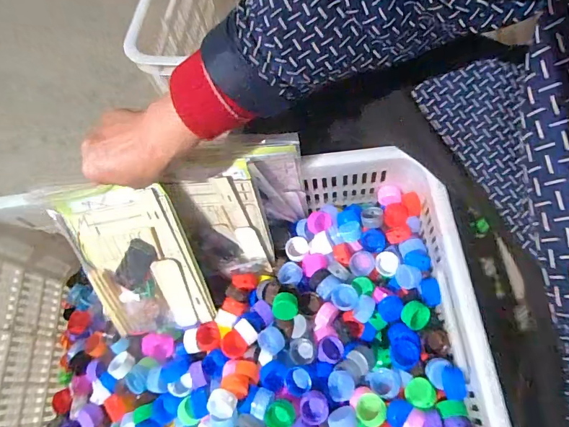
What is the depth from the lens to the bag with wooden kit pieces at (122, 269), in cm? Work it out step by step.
Edge pixels: (99, 185), (162, 328)
True size across the line of sight ≈ 19.4 cm
Size in the image = sqrt((162 - 99)^2 + (328 - 185)^2) = 156 px
Focal length ≈ 420 px
Depth = focal length * true size / size in the image = 420 * 19.4 / 156 = 52.2 cm
